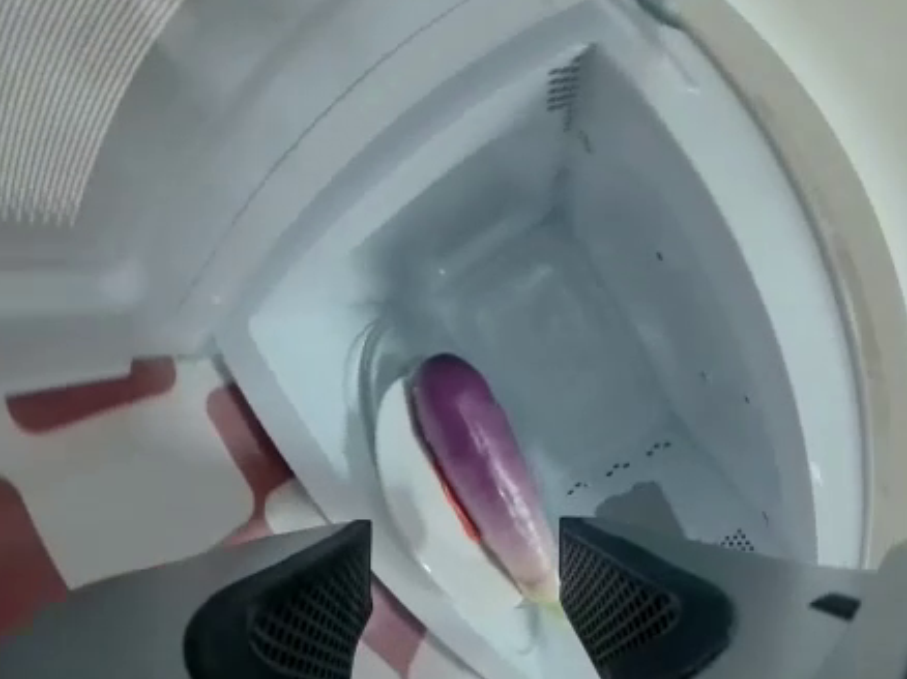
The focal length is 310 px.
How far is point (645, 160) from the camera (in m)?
0.096
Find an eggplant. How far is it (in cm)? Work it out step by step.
Location: (460, 423)
Edges: (457, 500), (525, 465)
Span in the image = √((525 − 457)² + (500 − 465)²) = 76 px
Physical span ≈ 4.1 cm
Distance = focal length × physical span / span in the image = 310 × 4.1 / 76 = 16.7 cm
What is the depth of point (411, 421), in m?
0.167
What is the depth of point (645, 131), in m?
0.083
